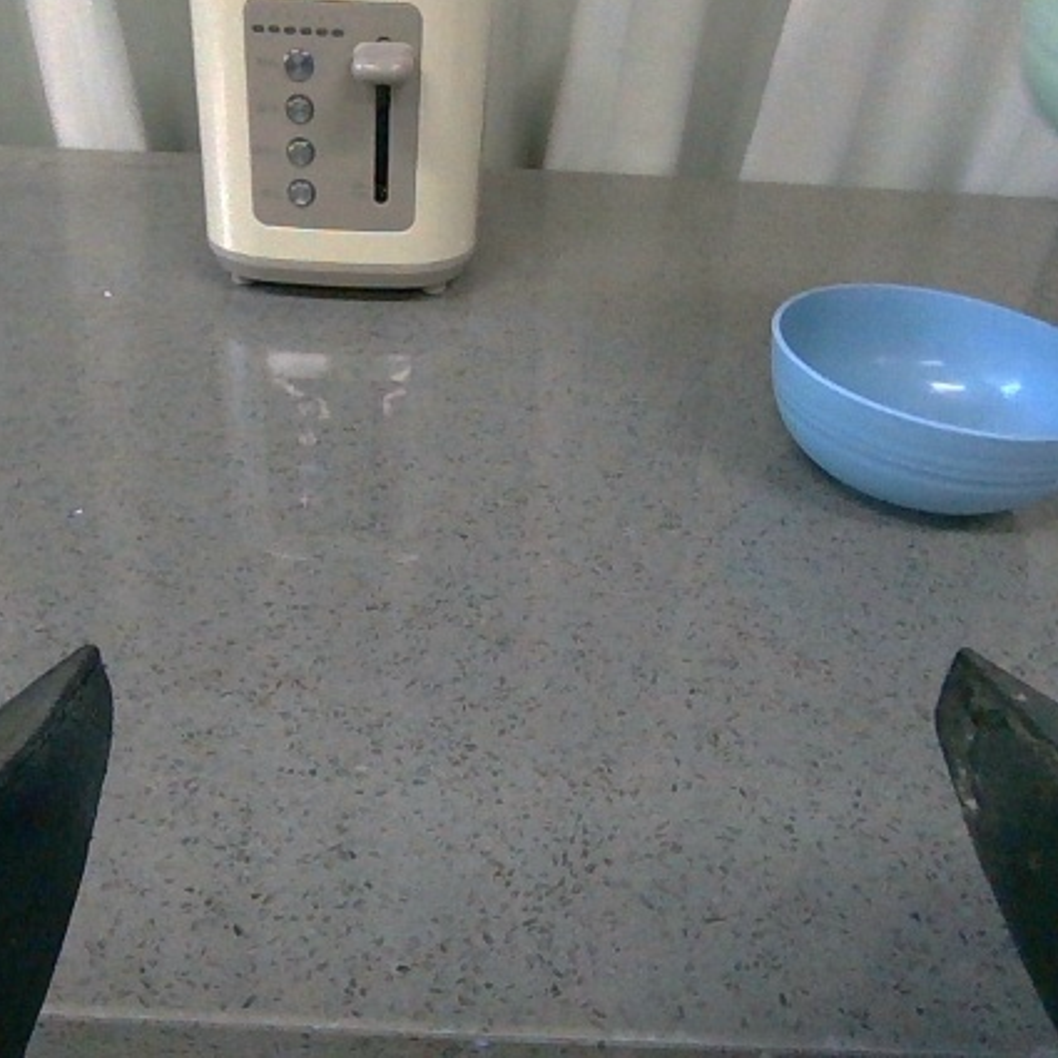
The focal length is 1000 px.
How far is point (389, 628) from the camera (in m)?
0.322
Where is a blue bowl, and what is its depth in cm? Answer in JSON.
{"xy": [924, 441], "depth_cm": 34.1}
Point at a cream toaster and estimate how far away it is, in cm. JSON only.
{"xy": [337, 11], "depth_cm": 45.5}
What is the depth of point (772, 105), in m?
0.749
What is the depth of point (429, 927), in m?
0.233
